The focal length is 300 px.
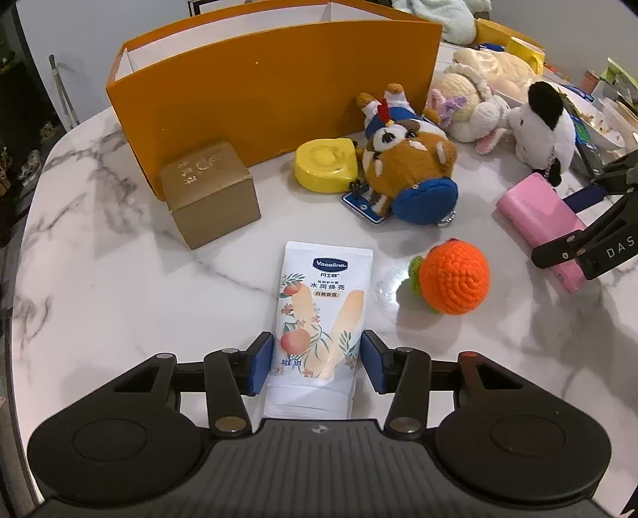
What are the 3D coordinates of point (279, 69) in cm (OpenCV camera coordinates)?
(-2.9, -14.5, 18.4)

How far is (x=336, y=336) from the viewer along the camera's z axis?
0.143m

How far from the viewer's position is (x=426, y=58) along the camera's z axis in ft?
0.750

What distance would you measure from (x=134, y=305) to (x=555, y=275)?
32.6cm

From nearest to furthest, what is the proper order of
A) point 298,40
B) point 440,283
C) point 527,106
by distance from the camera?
point 440,283, point 298,40, point 527,106

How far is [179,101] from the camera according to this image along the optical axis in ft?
0.543

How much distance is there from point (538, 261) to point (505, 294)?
0.138 feet

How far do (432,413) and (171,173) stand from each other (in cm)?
22.7

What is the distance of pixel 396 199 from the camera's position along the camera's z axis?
18.8cm

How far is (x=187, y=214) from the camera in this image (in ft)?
0.576

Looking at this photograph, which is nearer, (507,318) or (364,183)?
(507,318)

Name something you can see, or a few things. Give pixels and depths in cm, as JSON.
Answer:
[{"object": "yellow case", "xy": [325, 163], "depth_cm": 22.0}, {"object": "orange crochet ball", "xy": [455, 279], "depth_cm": 14.0}, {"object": "gold box", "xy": [211, 191], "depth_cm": 17.5}, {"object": "marble table", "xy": [120, 287], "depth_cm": 18.8}, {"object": "white lotion tube", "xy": [323, 303], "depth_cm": 15.0}, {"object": "orange open box", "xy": [275, 84], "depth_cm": 19.3}]

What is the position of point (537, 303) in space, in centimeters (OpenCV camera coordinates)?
(16.3, 2.8, 17.8)

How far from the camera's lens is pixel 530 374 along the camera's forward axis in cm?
15.2

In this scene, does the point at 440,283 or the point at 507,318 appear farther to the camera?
the point at 507,318

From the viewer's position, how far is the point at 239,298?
18.4cm

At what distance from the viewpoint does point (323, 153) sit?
226 millimetres
